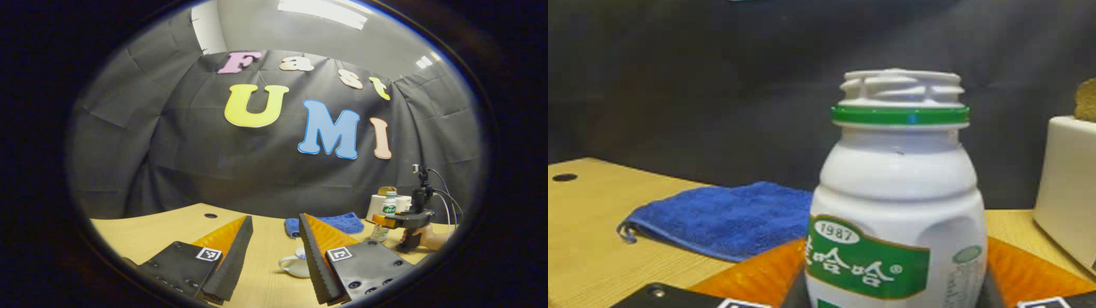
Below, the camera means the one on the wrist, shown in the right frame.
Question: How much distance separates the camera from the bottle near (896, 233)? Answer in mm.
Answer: 80

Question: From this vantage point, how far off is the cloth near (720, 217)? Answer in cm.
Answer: 30.4

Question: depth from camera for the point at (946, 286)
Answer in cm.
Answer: 8.4

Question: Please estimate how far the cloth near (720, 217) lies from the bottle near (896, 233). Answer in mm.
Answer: 260

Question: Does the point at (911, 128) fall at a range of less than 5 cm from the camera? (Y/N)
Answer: N

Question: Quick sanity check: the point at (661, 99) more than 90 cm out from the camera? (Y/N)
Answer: N

